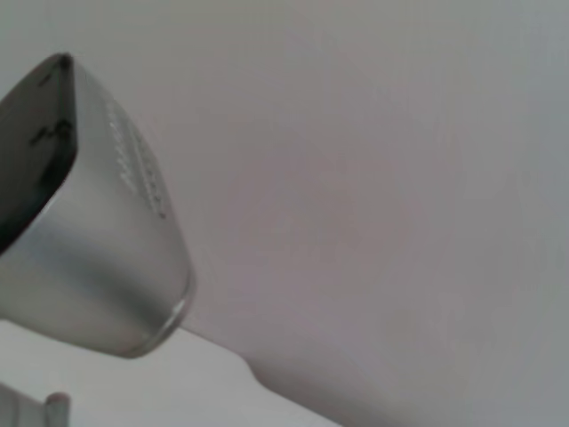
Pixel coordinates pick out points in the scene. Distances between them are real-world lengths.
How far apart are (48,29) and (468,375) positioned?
49.6 cm

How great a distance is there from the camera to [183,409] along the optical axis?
1.608 feet

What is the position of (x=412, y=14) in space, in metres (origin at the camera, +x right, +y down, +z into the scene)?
(0.076, -0.125, 0.338)

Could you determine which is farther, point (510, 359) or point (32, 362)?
point (32, 362)

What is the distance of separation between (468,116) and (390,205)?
8.6cm

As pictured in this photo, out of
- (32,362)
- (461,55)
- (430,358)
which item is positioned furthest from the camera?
(32,362)

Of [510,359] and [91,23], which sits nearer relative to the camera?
[510,359]

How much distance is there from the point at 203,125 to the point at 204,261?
139 millimetres

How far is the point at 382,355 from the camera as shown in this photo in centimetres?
45.2

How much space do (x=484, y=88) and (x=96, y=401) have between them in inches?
16.44

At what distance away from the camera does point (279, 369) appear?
53.0 cm

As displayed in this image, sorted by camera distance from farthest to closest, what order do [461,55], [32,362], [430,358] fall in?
[32,362] → [430,358] → [461,55]

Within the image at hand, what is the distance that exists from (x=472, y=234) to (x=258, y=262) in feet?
0.649

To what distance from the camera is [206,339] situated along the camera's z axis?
1.899 ft

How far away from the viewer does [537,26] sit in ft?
0.997

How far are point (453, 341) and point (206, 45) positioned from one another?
0.300m

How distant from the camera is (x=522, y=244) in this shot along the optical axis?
0.354 metres

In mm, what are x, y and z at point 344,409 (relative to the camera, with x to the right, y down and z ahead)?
(50, 181, 502)

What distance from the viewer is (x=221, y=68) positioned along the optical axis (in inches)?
17.01

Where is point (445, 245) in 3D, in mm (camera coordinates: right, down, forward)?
(110, 22, 383)

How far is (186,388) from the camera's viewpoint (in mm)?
514

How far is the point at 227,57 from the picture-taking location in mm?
426

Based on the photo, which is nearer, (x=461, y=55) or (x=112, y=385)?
(x=461, y=55)
